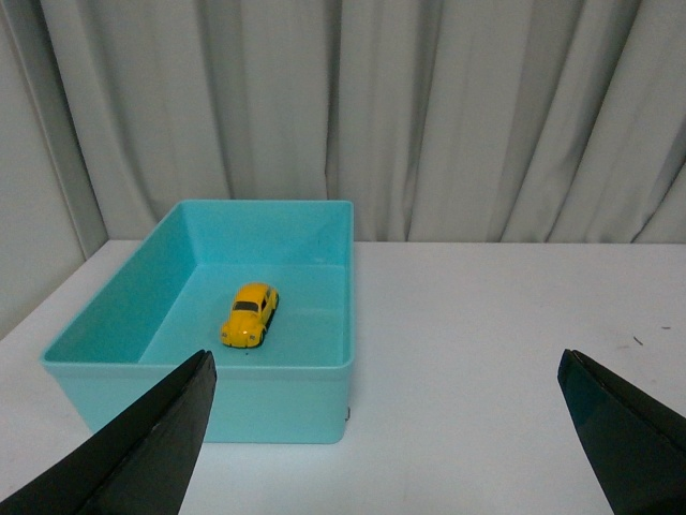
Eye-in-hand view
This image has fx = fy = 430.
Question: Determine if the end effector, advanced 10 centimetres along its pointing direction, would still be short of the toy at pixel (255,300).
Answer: Yes.

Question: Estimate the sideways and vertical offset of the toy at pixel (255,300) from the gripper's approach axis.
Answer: Left: 103 millimetres and down: 200 millimetres.

